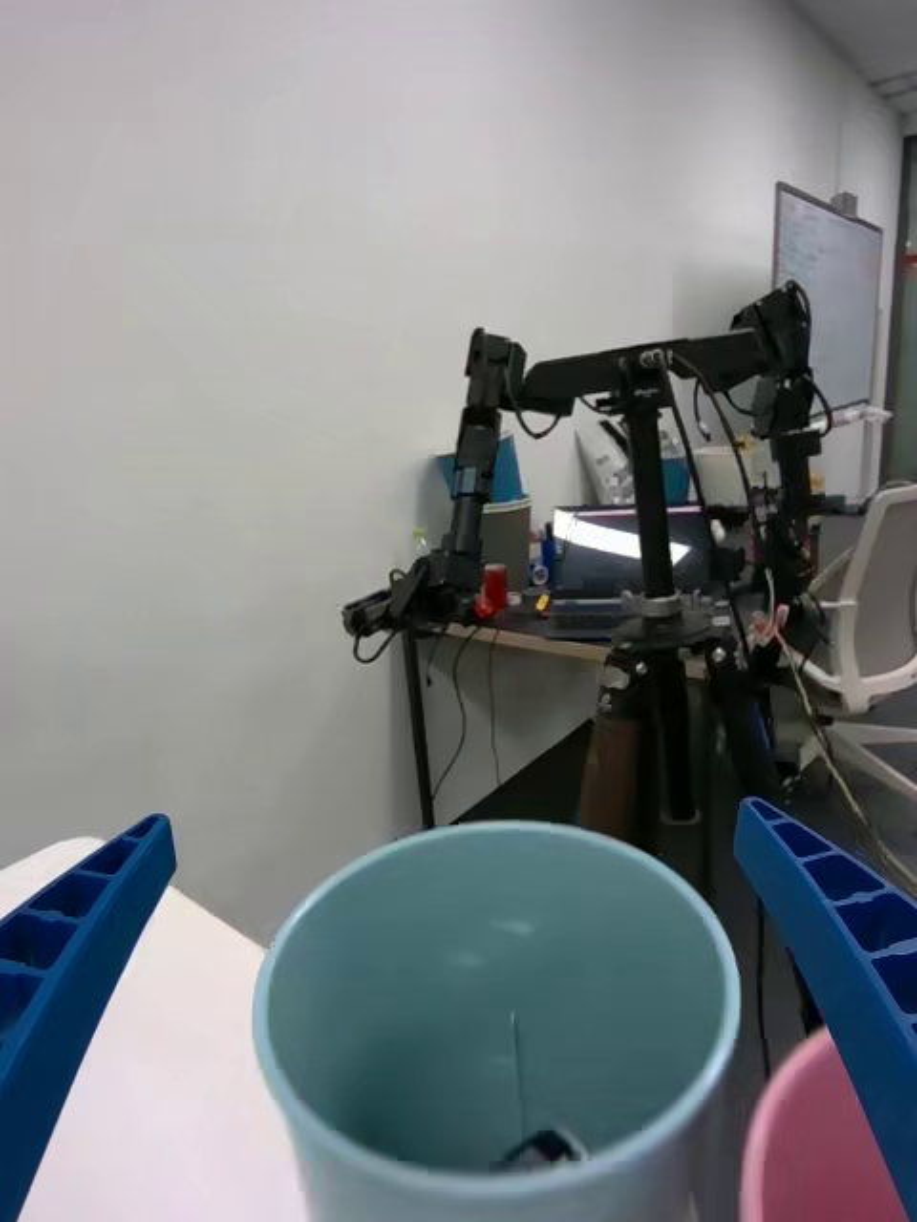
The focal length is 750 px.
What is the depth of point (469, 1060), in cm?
34.2
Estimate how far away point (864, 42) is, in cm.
388.4
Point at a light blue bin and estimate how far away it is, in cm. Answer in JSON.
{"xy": [497, 1011], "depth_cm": 34.2}
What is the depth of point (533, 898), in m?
0.332
